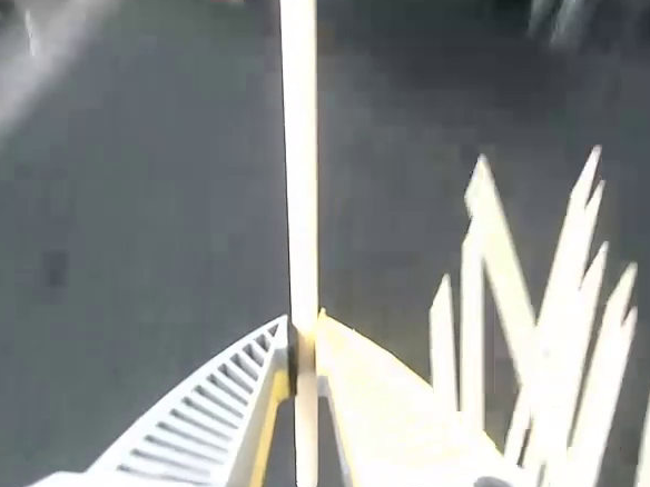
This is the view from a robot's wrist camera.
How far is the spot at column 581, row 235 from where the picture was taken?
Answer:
About 29.6 centimetres.
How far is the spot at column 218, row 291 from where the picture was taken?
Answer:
I'd estimate 31.3 centimetres.
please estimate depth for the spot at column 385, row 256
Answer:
It's about 30.8 centimetres away.
